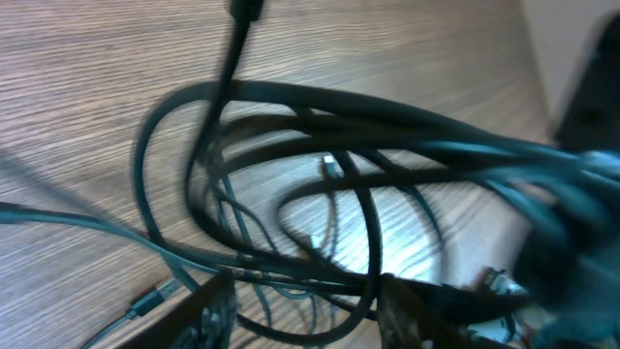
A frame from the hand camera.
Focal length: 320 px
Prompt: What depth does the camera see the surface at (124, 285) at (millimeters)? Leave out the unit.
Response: 203

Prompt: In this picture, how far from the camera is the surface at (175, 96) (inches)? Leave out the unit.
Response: 9.2

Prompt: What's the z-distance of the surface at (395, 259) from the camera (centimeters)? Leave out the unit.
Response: 35.2

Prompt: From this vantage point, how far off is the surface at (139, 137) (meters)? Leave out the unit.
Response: 0.216

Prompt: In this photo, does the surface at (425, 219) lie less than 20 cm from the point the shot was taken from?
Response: no

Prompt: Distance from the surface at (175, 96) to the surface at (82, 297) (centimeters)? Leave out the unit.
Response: 14.5

